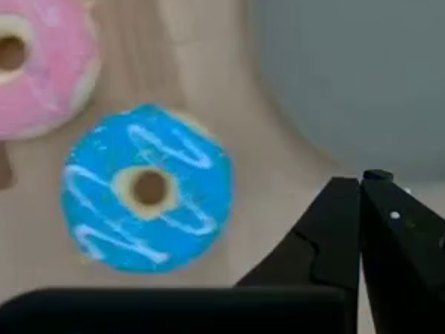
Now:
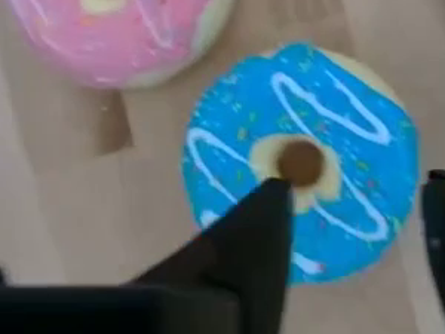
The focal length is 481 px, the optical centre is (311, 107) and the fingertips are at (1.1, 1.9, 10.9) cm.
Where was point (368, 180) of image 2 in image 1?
[197, 194]
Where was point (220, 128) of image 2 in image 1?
[91, 164]
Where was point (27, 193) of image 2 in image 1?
out of view
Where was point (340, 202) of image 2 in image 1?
[179, 210]
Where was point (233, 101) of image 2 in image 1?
[100, 145]
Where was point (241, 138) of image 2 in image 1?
[106, 170]
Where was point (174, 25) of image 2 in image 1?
[56, 93]
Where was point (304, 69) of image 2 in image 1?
[152, 121]
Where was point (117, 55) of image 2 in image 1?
[9, 114]
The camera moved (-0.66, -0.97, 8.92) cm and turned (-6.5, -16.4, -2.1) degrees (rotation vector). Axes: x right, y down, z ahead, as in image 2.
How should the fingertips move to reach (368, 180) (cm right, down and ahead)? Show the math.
Same point in image 1: (197, 194)
Lens distortion: small
Corrected for the turn = (197, 194) rotated by (6.5, 16.4, 2.1) degrees = (335, 135)
Disparity in y = 135 - 180 = -45 px
Pixels from centre = 135 - 107 = 28 px
Depth = (focal length · move down - pixels from centre · move ahead) / disparity = (481 · (-0.97) - 28 · 8.92) / (-45) = (-466.57 - 249.76) / (-45) = -716.33 / (-45) = 15.9 cm
Right of the camera = (x - centre x) · depth / focal length = (368 - 311) · 15.9 / 481 = 1.9 cm
Down from the camera = (y - centre y) · depth / focal length = (180 - 107) · 15.9 / 481 = 2.4 cm
Offset = (right, down, depth) - fingertips = (1.9, 2.4, 15.9) - (1.1, 1.9, 10.9) = (0.8, 0.5, 5.0) cm
Would closing now pinch that exact spot? no
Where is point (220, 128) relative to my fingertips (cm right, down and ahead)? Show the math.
Same point in image 1: (91, 164)
Lens distortion: small
Corrected for the turn = (91, 164) rotated by (6.5, 16.4, 2.1) degrees = (242, 101)
Disparity in y = 101 - 128 = -27 px
Pixels from centre = 101 - 107 = -6 px
Depth = (focal length · move down - pixels from centre · move ahead) / disparity = (481 · (-0.97) - (-6) · 8.92) / (-27) = (-466.57 - (-53.52)) / (-27) = -413.05 / (-27) = 15.3 cm
Right of the camera = (x - centre x) · depth / focal length = (220 - 311) · 15.3 / 481 = -2.9 cm
Down from the camera = (y - centre y) · depth / focal length = (128 - 107) · 15.3 / 481 = 0.7 cm
Offset = (right, down, depth) - fingertips = (-2.9, 0.7, 15.3) - (1.1, 1.9, 10.9) = (-4.0, -1.2, 4.4) cm
Would closing now pinch that exact spot? no
